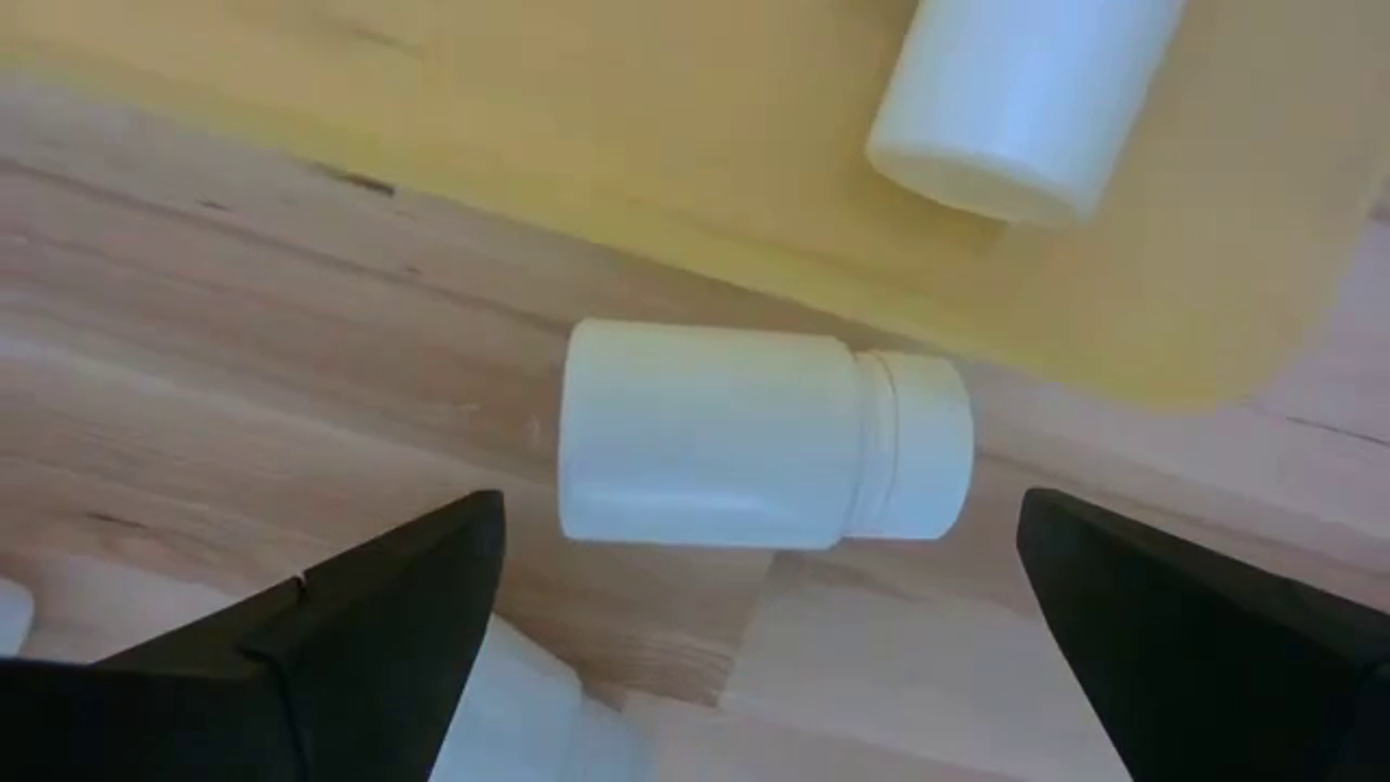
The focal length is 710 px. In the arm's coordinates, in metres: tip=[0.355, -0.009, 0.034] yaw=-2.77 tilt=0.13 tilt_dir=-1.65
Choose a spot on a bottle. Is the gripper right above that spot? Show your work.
Bottle: pixel (754, 437)
Spot straight below the gripper: (760, 496)
Offset right in the picture ~ 0.000 m
Offset up in the picture ~ 0.010 m
Picture right, in the arm's axes = (cos(yaw), sin(yaw)) = (cos(-2.77), sin(-2.77)) = (-0.932, -0.363)
Picture up, in the arm's axes = (-sin(yaw), cos(yaw)) = (0.363, -0.932)
Move = offset right * picture right + offset up * picture up = 0.000 * (-0.932, -0.363) + 0.010 * (0.363, -0.932) = (0.004, -0.009) m
Goal = tip + move = (0.355, -0.009) + (0.004, -0.009) = (0.359, -0.018) m
Length of the move = sqrt(0.004**2 + (-0.009)**2) = 0.010 m
Lined up (within 0.02 m)? 0.010 < 0.02, so yes
